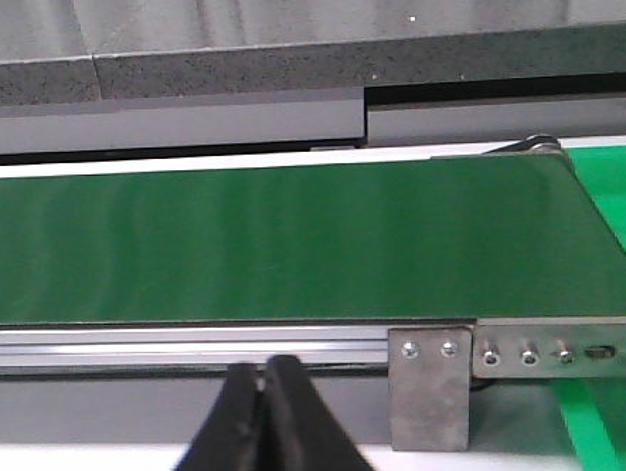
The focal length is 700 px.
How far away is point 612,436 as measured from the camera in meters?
0.32

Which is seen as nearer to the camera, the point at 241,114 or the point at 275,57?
the point at 275,57

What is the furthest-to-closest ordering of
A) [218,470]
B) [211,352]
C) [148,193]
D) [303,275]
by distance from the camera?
[148,193]
[303,275]
[211,352]
[218,470]

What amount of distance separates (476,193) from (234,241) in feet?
0.43

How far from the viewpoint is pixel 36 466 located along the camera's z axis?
32.3 cm

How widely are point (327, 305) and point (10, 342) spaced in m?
0.14

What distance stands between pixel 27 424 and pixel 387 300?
0.633 feet

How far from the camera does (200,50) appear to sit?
55.2 cm

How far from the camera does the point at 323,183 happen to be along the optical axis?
1.300 feet

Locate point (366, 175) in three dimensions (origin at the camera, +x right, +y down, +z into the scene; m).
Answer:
(0.030, -0.034, 0.402)

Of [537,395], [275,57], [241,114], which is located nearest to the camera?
[537,395]

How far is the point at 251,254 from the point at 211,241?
25mm

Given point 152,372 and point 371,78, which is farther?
point 371,78

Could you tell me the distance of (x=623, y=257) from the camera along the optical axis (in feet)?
1.06

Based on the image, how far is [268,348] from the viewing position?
298 millimetres

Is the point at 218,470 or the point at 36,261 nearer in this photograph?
the point at 218,470

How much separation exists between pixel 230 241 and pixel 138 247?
0.154 feet

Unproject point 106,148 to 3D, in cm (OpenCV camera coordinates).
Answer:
(-18.4, -7.8, 61.0)

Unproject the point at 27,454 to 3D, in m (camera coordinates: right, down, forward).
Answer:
(-0.137, 0.105, 0.329)

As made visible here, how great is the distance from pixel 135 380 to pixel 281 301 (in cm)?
11.0

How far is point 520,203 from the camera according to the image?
36.7 centimetres

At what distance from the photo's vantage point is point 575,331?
0.930 feet

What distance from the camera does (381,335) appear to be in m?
0.29
